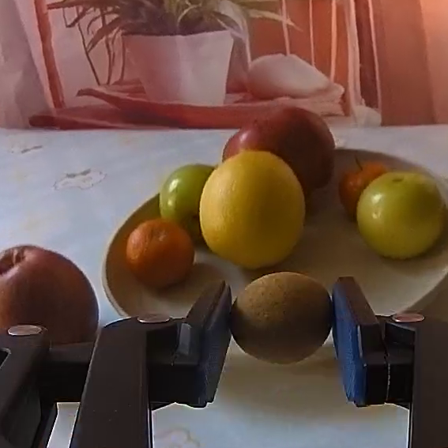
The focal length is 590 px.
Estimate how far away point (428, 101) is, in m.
0.598
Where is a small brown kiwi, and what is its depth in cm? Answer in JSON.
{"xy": [284, 316], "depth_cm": 12.6}
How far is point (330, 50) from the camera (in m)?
0.590
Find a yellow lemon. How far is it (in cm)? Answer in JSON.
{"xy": [253, 198], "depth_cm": 29.5}
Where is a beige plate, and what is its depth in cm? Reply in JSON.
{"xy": [332, 248], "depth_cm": 32.7}
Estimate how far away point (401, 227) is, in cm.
29.1
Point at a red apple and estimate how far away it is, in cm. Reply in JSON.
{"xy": [24, 284], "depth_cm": 24.9}
